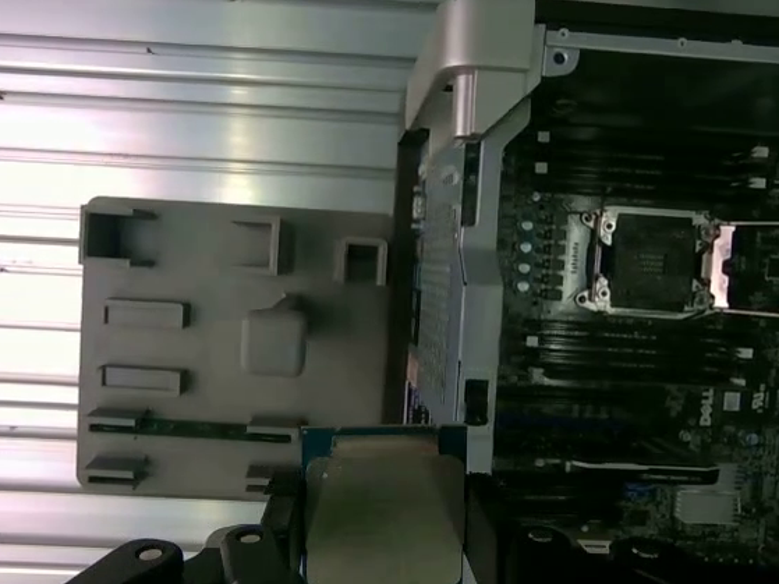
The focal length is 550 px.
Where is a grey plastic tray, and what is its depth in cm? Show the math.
Position in the image: (186, 255)
Edge pixels: (79, 344), (387, 358)
Size in pixels = √((387 - 79)² + (358 - 344)²) = 308 px
Real size ≈ 21.6 cm
Depth = focal length × real size / size in pixels = 550 × 21.6 / 308 = 38.6 cm
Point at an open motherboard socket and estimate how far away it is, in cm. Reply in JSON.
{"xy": [644, 261], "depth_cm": 38.1}
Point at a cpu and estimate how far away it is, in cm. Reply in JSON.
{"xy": [381, 526], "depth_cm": 14.2}
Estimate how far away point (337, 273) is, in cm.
35.6
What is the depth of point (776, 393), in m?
0.390
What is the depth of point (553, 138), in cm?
37.5
